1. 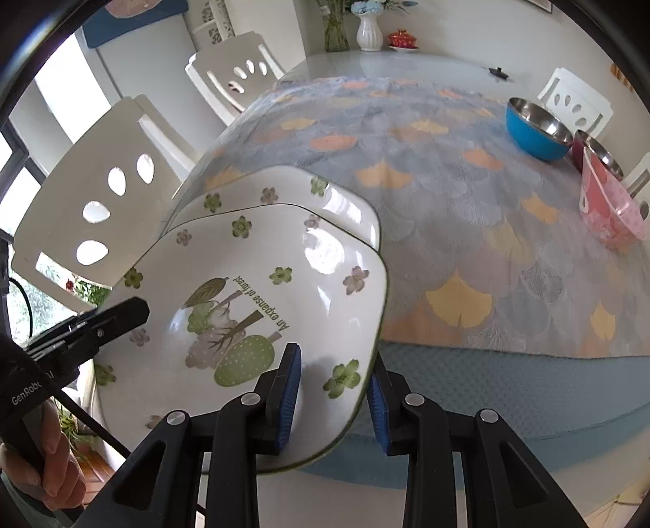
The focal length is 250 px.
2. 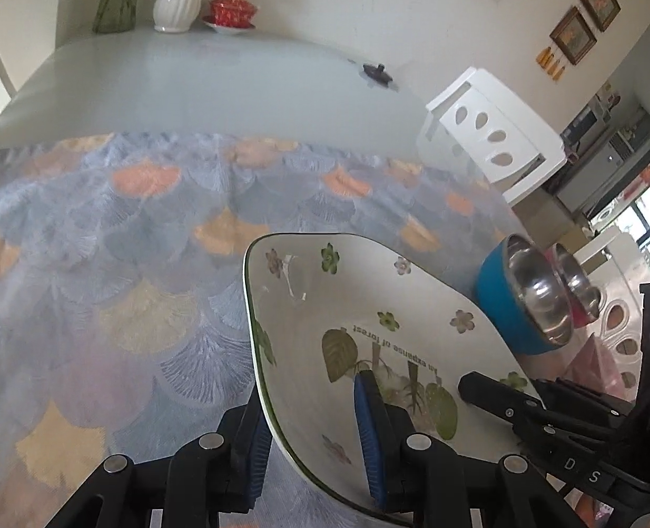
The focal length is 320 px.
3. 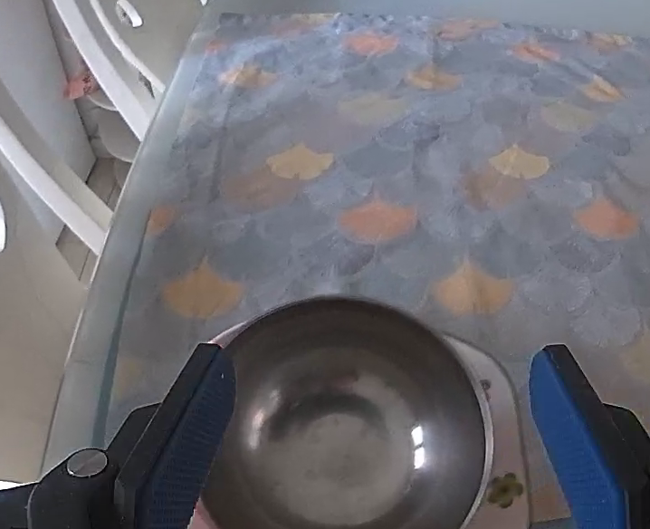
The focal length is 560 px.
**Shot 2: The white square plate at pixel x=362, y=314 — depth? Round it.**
Approximately 7 in.

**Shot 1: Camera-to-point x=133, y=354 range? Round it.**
Approximately 5 in.

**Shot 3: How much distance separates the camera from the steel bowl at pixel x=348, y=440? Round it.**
Approximately 9 in.

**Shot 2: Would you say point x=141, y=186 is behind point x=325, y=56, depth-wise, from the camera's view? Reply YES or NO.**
NO.

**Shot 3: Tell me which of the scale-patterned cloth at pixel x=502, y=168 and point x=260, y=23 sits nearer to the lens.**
The scale-patterned cloth at pixel x=502, y=168.

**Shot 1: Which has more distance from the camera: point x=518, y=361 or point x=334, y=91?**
Point x=334, y=91.

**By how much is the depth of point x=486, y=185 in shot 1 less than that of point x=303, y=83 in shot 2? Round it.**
10 in.

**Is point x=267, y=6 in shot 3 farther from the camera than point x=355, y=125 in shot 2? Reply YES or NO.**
YES.

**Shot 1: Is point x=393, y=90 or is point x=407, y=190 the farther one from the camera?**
Point x=393, y=90.

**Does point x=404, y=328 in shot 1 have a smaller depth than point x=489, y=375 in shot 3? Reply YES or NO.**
YES.

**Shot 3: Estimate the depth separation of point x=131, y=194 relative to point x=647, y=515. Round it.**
Approximately 16 in.

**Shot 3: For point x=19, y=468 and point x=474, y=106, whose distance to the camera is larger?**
Point x=474, y=106.

